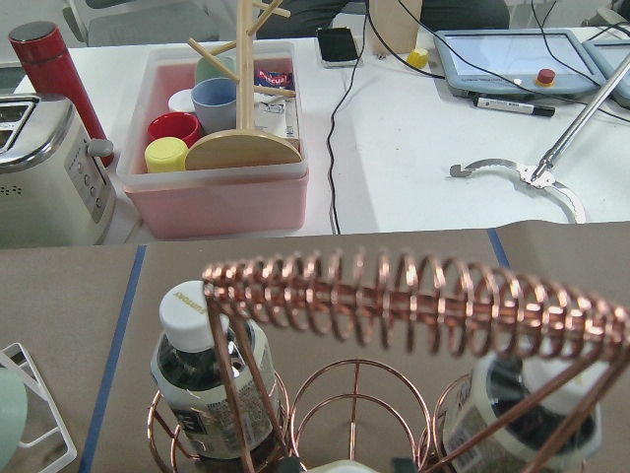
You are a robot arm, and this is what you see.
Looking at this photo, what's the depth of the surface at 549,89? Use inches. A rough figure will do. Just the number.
33

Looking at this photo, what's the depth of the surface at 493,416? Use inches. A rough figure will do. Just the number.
9

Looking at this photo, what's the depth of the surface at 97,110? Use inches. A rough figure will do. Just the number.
34

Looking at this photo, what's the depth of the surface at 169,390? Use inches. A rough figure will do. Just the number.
9

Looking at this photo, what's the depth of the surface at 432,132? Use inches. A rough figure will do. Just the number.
32

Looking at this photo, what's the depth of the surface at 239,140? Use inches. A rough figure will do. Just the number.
21

